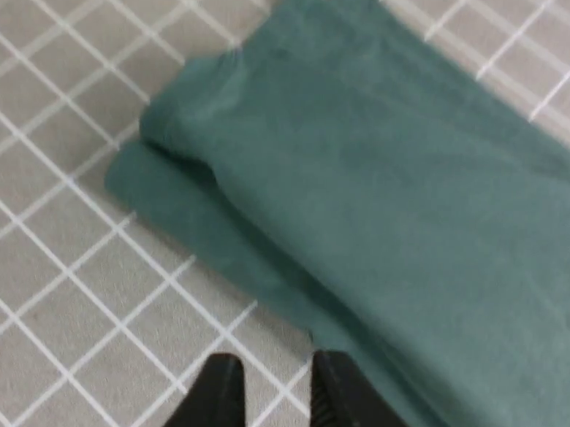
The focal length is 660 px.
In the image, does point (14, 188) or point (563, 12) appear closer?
point (14, 188)

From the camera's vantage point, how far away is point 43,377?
39.3 cm

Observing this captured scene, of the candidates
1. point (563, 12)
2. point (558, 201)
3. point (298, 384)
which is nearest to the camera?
point (298, 384)

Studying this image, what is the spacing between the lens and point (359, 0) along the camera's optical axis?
574 mm

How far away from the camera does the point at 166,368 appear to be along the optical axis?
1.320 feet

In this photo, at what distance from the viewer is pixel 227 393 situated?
0.319 ft

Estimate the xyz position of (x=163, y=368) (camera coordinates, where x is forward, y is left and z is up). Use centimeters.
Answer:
(40.2, 7.5, -9.6)

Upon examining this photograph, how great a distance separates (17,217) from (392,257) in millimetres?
256

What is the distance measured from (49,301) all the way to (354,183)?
0.711 feet

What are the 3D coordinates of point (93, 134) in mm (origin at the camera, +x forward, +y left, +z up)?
(489, 142, 59)

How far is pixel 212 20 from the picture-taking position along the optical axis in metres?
0.56

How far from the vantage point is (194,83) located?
0.52 m

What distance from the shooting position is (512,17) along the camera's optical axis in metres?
0.59

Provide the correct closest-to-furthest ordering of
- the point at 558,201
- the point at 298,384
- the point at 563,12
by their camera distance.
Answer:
1. the point at 298,384
2. the point at 558,201
3. the point at 563,12

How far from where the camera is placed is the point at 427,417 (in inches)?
15.64

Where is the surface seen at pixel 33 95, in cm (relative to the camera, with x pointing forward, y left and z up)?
(50.4, 19.3, 9.0)

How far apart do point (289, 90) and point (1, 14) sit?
0.811 feet

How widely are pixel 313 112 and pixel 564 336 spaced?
0.765 ft

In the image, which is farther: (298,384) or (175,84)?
(175,84)

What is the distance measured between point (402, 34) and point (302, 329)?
27.5cm

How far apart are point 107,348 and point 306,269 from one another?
0.13 metres

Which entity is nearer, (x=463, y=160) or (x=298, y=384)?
(x=298, y=384)

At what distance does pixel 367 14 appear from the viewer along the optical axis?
56.6 centimetres
